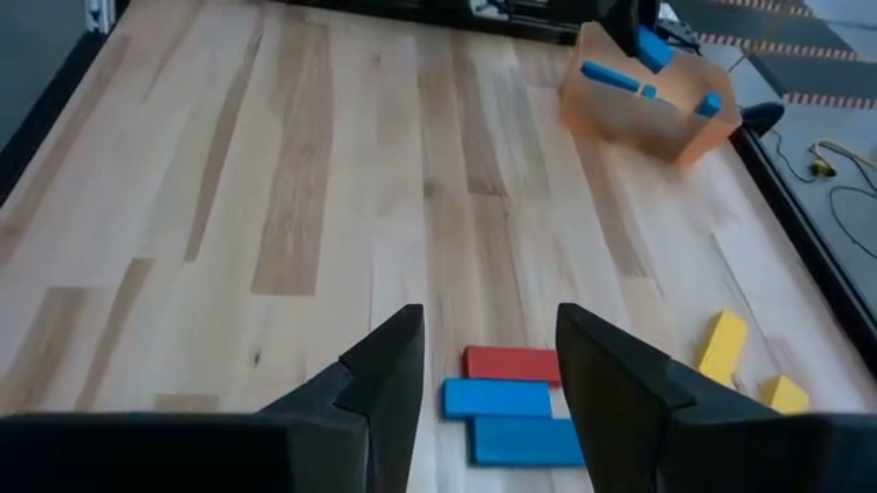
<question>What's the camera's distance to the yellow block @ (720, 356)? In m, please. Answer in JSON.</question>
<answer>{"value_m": 0.36}</answer>
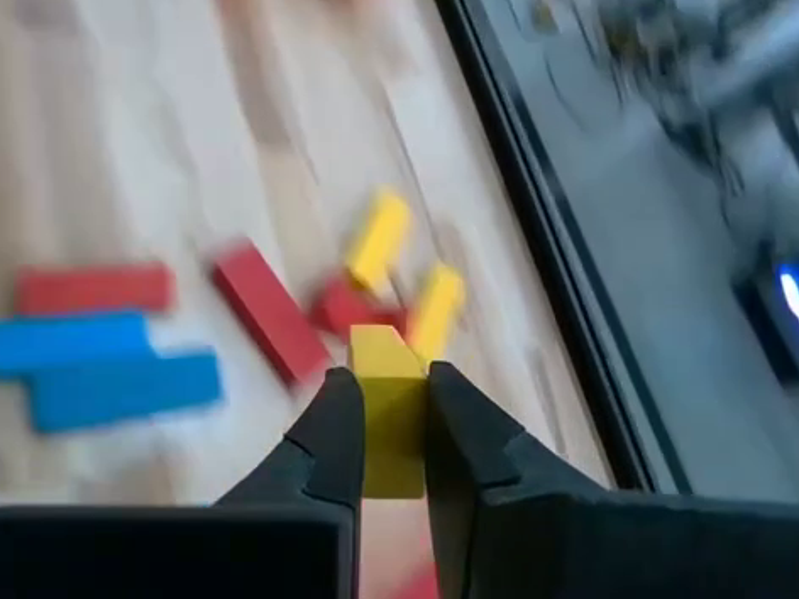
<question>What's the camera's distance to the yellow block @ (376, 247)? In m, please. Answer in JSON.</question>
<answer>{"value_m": 0.37}</answer>
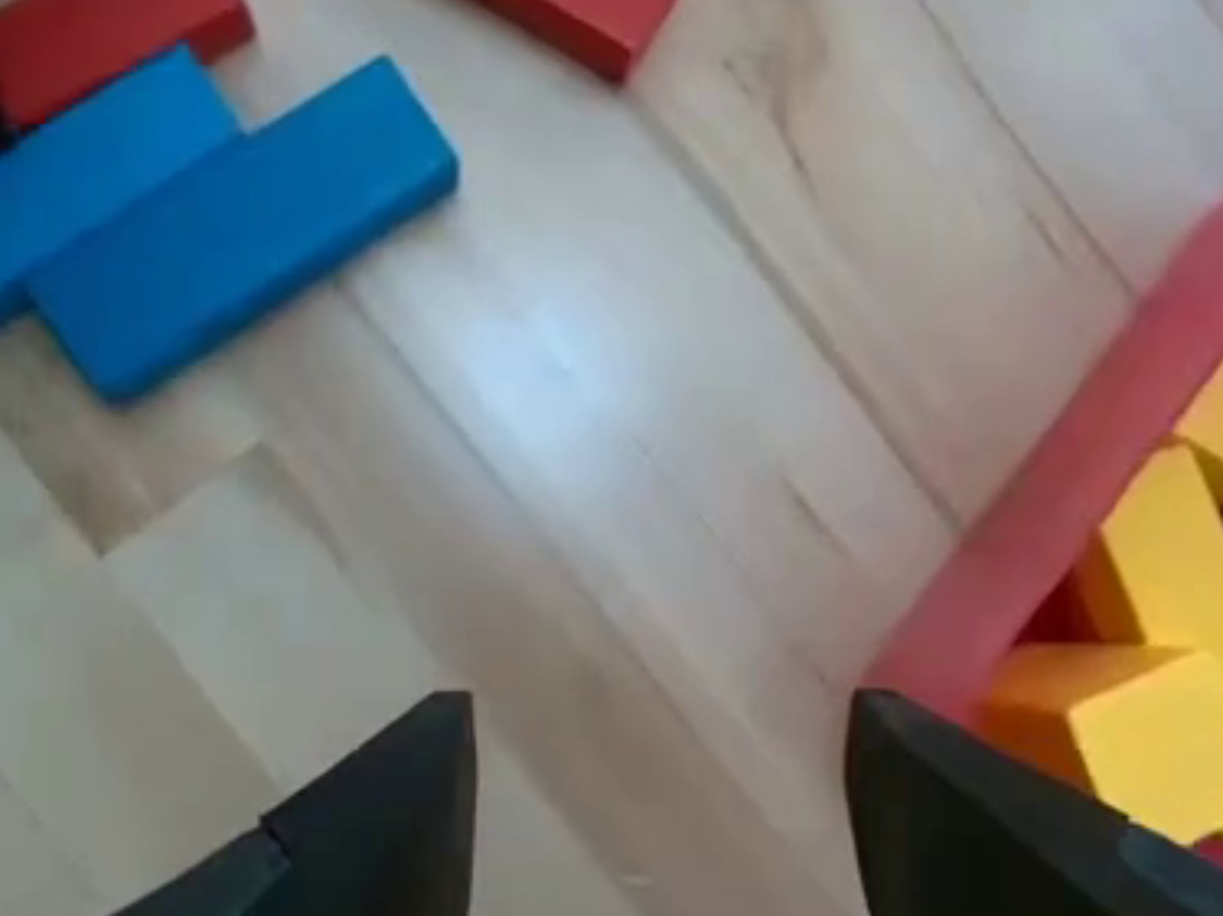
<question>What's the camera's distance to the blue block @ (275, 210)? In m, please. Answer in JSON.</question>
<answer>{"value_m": 0.22}</answer>
